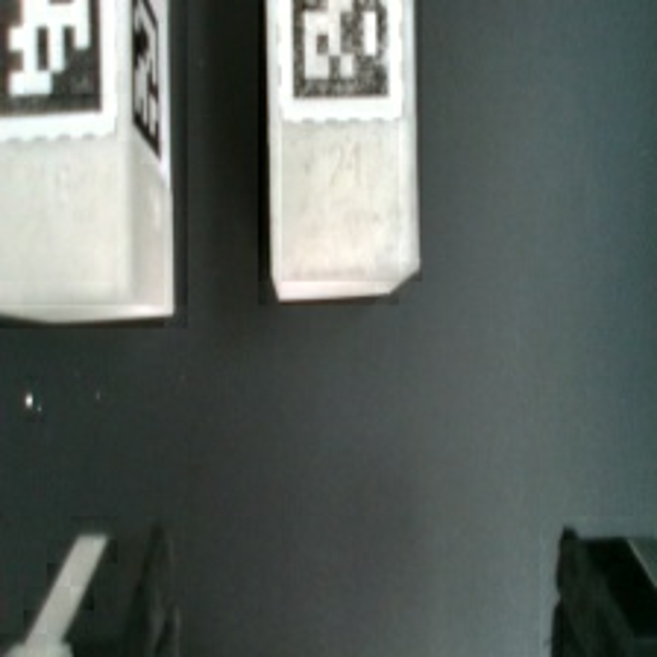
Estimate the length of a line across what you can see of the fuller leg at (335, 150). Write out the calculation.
Actual size ≈ 3.0 cm
Edge pixels: (269, 151), (416, 149)
Apparent size = √((416 - 269)² + (151 - 149)²) = 147 px
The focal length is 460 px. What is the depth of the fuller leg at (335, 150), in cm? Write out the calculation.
Distance from the camera = focal length · actual size / apparent size = 460 · 3.0 / 147 = 9.4 cm
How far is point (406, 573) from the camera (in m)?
0.126
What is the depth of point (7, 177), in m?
0.088
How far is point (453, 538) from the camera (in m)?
0.127
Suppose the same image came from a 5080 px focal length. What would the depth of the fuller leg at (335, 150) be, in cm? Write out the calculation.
Distance from the camera = focal length · actual size / apparent size = 5080 · 3.0 / 147 = 103.7 cm
